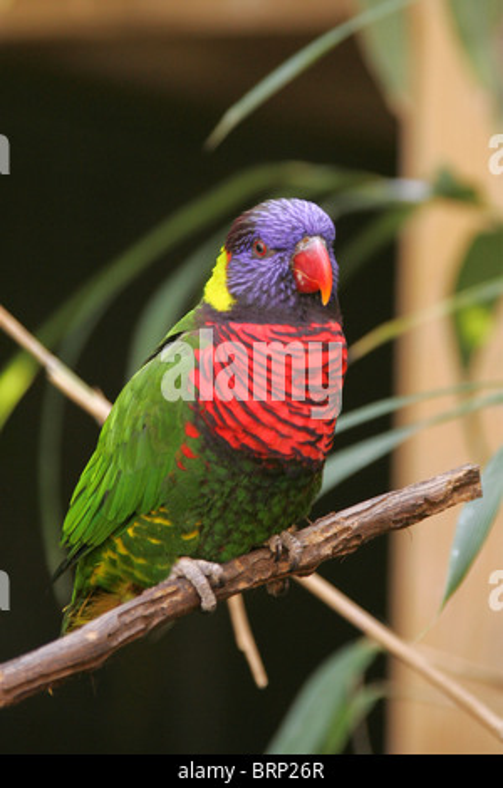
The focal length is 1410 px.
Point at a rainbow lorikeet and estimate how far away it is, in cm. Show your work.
Location: (218, 418)
Endpoints: (71, 629), (329, 220)
Size in pixels = sqrt((329 - 71)**2 + (629 - 220)**2) = 484 px
Physical size ~ 18.0 cm
Depth = focal length * physical size / size in pixels = 1410 * 18.0 / 484 = 52.4 cm
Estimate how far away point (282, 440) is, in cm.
52.1
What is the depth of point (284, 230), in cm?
49.0
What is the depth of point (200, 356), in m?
0.493
